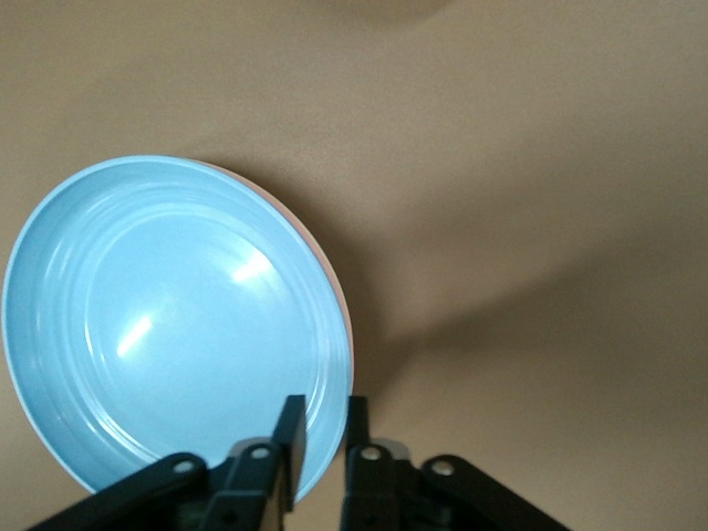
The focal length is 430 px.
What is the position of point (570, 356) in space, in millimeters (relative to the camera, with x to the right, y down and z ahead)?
(116, 49, 231)

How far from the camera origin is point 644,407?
230mm

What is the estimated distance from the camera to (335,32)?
0.218m

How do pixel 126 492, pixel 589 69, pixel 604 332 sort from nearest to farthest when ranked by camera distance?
pixel 126 492, pixel 589 69, pixel 604 332

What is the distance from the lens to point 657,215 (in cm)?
21.3

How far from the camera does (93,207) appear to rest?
221 mm

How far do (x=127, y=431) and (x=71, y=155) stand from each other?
6.57 inches

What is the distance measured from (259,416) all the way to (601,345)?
0.630ft

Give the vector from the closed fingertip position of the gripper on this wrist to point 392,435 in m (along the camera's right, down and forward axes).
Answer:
(0.032, 0.040, 0.089)

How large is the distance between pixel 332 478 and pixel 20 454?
8.52 inches

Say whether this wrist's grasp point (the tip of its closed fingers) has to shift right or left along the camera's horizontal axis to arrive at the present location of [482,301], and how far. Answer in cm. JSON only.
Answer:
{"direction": "right", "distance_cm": 7.9}

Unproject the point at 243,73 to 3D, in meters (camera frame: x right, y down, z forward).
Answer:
(-0.060, -0.104, 0.228)

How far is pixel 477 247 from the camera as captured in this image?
22.7 cm

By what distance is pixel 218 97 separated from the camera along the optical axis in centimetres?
23.2

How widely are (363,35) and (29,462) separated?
0.348 metres

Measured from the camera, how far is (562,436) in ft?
0.784

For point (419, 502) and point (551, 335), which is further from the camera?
point (551, 335)

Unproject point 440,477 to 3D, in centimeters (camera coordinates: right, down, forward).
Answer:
(2.1, 5.3, 10.6)

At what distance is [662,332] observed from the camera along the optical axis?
22.2cm

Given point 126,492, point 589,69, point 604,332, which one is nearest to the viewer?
point 126,492

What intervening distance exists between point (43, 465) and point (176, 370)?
139 mm

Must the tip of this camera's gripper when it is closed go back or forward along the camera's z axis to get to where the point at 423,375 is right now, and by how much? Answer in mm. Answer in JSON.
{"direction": "forward", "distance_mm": 80}

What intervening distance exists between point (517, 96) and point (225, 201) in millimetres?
156

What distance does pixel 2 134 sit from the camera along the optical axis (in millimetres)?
252

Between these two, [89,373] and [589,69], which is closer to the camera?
[589,69]

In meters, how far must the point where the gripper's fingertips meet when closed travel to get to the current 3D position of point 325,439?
0.059

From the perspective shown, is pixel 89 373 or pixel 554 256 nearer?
pixel 554 256
